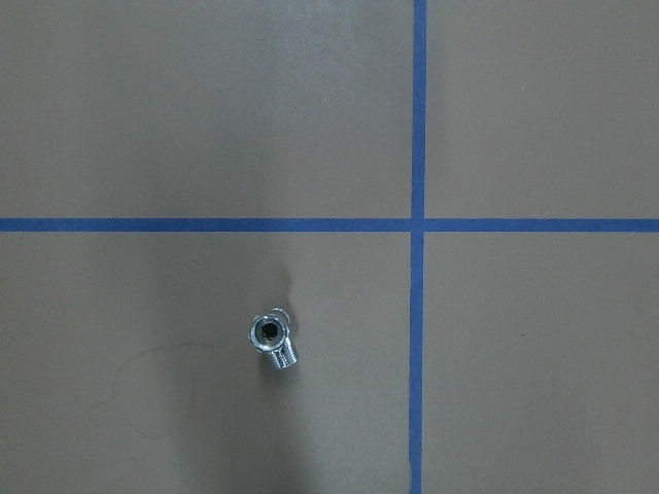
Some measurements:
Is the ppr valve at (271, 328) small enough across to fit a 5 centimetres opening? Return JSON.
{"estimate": true}

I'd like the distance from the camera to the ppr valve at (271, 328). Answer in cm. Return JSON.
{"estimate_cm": 32.1}

